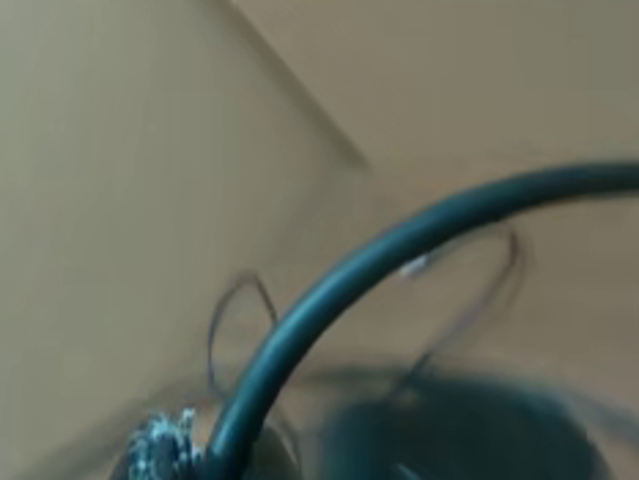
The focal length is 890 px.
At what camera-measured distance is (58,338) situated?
0.994 meters

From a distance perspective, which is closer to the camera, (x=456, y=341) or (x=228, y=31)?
(x=456, y=341)

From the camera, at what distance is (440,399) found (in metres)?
0.244

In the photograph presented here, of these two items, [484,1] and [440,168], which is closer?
[484,1]

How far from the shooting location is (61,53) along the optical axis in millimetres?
988

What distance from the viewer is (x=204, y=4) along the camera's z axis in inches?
42.45

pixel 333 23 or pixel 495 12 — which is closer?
pixel 495 12

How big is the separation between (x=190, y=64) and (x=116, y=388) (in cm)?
39.4

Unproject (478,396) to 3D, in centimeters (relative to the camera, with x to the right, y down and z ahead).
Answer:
(4.1, 4.1, 24.7)

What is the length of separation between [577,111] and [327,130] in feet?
1.489

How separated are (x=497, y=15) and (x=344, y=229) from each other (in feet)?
1.221

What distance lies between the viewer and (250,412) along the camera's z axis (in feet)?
0.293

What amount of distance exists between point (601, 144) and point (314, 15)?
0.314 meters

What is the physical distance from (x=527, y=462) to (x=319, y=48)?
76.4 centimetres

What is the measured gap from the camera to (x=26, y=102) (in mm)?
969

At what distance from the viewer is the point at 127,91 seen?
102.9cm

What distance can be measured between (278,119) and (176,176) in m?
0.159

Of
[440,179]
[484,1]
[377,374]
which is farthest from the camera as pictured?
[440,179]

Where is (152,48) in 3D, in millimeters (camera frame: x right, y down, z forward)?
(-202, -232, 1044)

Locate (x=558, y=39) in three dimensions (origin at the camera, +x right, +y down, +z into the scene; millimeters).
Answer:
(185, -157, 702)

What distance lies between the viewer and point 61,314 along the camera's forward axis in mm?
996

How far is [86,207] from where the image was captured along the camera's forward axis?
1.008 m

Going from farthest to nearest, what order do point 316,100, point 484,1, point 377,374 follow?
point 316,100
point 377,374
point 484,1
